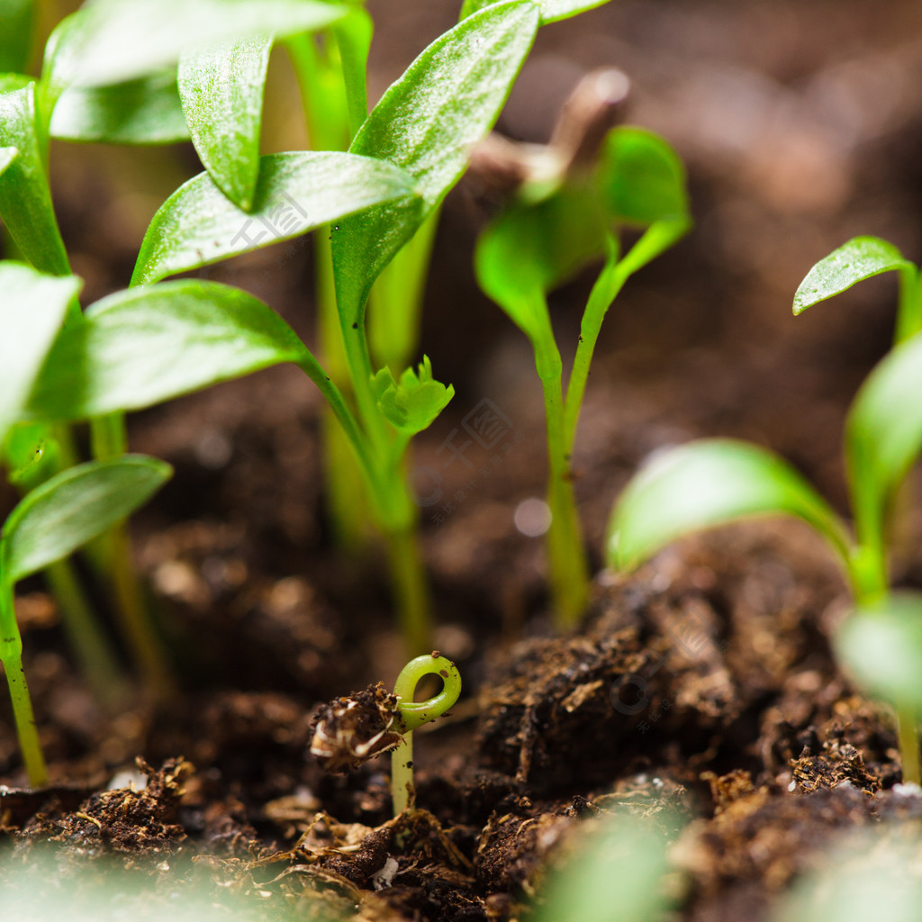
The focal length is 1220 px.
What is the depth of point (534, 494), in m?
0.10
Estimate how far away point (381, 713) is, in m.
0.06
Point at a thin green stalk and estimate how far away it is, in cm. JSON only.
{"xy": [560, 492], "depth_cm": 7.1}
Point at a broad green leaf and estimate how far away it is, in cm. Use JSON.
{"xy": [273, 210], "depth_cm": 5.6}
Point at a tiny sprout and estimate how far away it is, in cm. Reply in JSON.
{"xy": [384, 722], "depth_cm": 5.9}
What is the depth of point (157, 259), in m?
0.06
